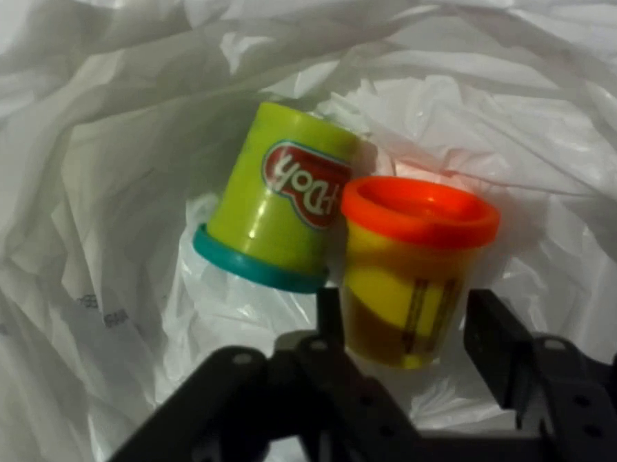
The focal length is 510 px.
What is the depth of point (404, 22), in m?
0.142
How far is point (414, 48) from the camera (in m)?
0.155
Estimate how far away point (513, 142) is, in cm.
16.3
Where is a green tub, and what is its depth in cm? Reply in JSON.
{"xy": [270, 200], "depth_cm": 16.1}
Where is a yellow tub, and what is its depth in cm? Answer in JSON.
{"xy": [401, 282], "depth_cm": 15.4}
